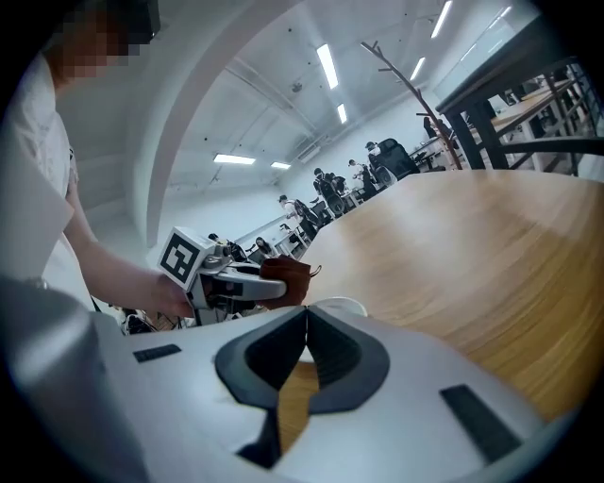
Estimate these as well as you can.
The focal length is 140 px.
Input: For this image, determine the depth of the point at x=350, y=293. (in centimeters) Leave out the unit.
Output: 25.9
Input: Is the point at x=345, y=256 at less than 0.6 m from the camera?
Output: yes
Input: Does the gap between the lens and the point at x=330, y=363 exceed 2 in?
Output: yes
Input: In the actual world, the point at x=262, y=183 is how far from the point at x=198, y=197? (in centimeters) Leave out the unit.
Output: 242.9
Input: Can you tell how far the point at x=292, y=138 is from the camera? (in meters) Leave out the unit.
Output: 3.776
